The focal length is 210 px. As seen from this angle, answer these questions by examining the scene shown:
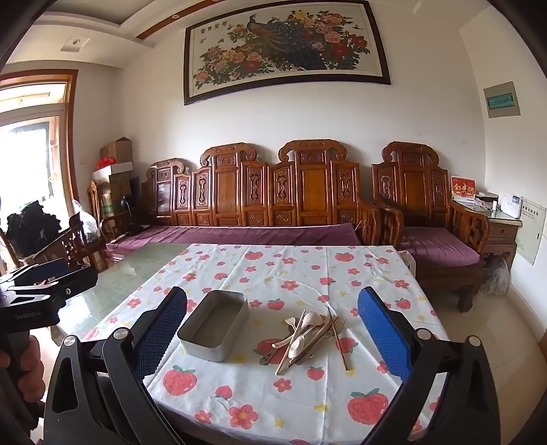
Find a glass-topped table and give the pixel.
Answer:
(129, 274)

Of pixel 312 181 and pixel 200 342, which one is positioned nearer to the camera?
pixel 200 342

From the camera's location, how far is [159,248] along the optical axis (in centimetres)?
105.8

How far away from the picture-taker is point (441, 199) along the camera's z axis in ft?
4.151

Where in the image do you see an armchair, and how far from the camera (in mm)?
(430, 219), 1306 mm

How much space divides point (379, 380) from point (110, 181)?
238.6cm

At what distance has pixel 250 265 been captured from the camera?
829mm

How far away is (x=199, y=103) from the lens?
62.56 inches

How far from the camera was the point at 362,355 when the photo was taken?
376 millimetres

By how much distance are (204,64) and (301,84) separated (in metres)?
0.934

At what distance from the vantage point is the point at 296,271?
759mm

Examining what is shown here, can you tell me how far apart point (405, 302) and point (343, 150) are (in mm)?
1234

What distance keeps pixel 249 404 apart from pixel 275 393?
54mm

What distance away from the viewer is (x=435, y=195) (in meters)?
1.280

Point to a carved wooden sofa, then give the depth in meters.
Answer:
(259, 206), 1.647 meters

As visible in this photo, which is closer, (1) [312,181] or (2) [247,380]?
(2) [247,380]

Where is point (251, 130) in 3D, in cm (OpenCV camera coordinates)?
(-16.7, -82.3, 158.6)

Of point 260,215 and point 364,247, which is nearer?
point 364,247

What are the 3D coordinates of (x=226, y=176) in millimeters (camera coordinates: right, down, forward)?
(-380, -452, 1690)

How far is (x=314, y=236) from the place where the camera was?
52.94 inches
